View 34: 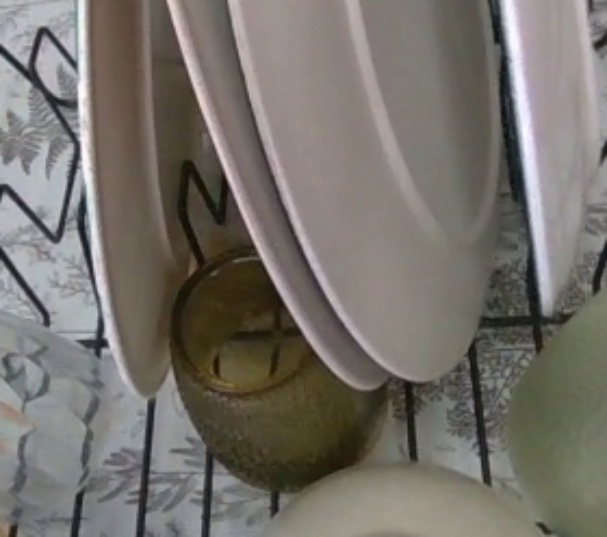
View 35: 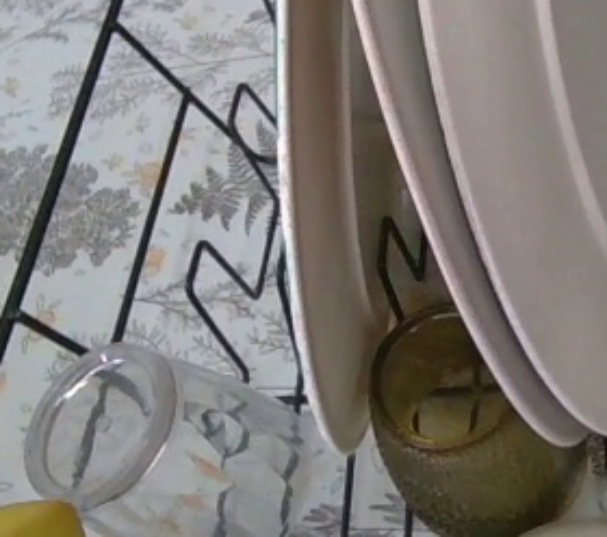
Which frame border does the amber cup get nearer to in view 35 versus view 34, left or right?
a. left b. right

b.

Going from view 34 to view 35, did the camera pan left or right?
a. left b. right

a.

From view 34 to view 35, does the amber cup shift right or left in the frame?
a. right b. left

a.

